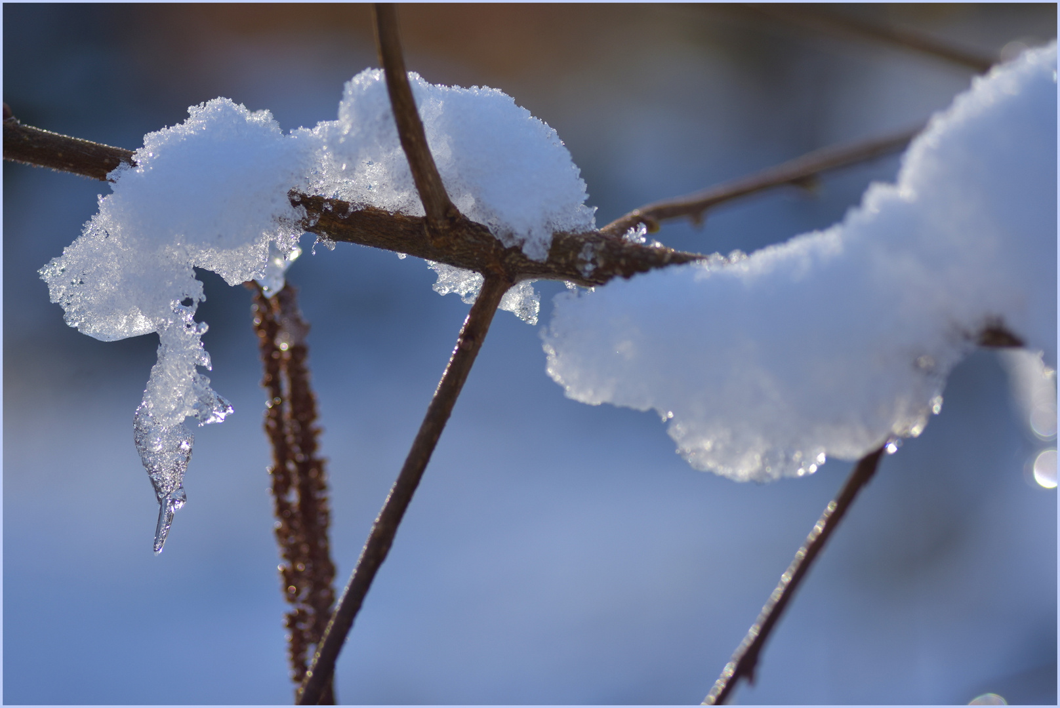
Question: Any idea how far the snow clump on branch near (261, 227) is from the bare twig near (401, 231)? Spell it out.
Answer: Eighteen millimetres.

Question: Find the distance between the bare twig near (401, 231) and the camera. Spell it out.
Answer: Ninety-five millimetres.

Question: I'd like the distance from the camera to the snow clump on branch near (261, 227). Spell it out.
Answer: Ninety-eight millimetres.

